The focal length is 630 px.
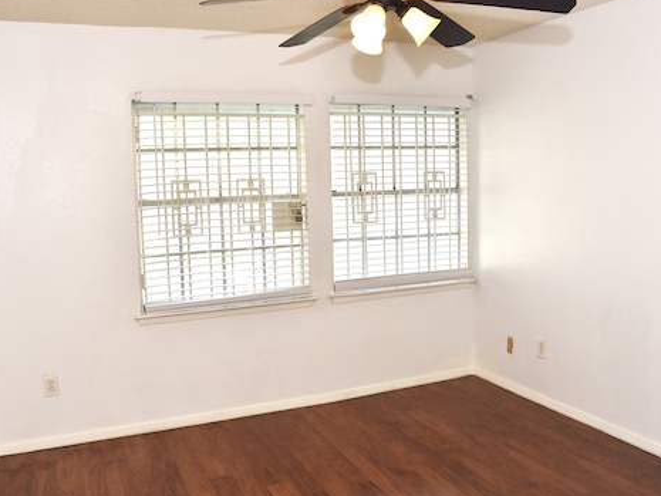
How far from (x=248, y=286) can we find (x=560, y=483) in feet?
6.56

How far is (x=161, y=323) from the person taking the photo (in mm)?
3642

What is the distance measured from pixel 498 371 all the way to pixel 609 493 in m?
1.52

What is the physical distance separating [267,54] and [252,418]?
7.19 ft

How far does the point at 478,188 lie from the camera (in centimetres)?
439

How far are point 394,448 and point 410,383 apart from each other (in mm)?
987

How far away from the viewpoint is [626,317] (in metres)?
3.29

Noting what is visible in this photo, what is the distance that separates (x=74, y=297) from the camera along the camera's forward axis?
3464mm

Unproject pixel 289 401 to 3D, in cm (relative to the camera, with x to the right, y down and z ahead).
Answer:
(-26, 96, 395)

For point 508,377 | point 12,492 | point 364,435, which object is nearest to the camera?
point 12,492

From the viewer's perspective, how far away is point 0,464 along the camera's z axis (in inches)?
129

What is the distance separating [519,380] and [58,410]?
280 cm

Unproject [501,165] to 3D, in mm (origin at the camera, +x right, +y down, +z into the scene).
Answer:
(1137, -550, 4153)

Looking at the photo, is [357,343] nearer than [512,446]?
No

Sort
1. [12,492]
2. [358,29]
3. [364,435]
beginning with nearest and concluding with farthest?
[358,29] → [12,492] → [364,435]

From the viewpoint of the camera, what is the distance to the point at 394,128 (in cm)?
410

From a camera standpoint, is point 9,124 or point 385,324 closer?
point 9,124

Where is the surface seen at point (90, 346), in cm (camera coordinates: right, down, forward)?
(-134, 55, 352)

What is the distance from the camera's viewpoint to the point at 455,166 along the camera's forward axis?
4.35 meters

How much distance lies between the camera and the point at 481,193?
172 inches

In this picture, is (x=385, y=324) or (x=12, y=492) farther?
(x=385, y=324)

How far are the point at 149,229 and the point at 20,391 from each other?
1100 mm

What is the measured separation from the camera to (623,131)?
127 inches
